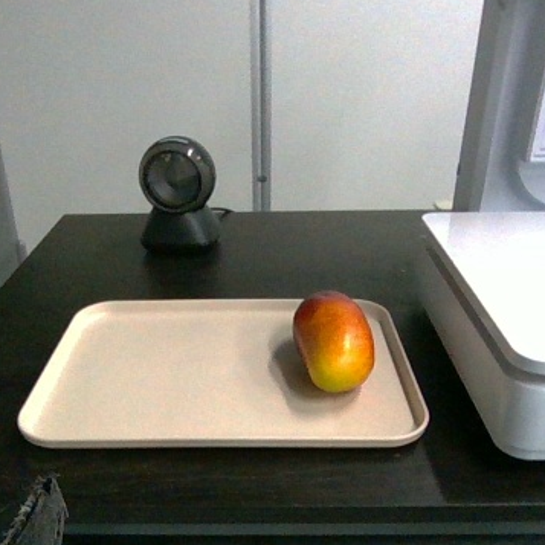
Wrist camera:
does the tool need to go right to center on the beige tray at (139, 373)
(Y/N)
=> N
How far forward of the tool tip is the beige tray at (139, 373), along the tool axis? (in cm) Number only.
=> 36.9
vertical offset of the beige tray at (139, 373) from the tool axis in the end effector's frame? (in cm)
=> 20.9 down
